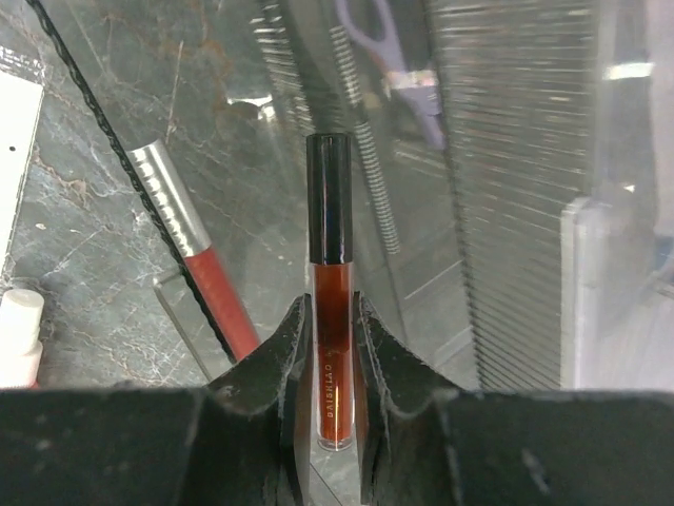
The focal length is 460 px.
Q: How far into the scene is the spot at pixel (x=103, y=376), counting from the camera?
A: 22.8 cm
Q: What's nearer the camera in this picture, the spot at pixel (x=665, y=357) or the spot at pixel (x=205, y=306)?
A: the spot at pixel (x=205, y=306)
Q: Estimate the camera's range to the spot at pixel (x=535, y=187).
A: 12.1 cm
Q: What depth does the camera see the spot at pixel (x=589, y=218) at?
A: 10.9 cm
